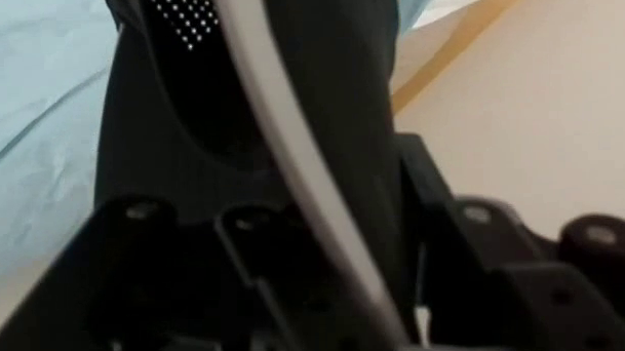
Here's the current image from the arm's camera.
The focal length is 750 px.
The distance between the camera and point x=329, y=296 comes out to 10.2 cm.
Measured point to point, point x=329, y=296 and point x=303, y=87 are 3.2 cm apart.
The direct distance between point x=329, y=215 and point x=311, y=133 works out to 1.3 cm.
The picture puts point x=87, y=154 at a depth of 128.7 cm.
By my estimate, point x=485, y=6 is 181.7 cm from the camera.
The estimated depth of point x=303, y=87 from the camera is 11.5 cm.
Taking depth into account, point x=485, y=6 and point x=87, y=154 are 103.1 cm apart.
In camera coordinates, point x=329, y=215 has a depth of 11.6 cm.
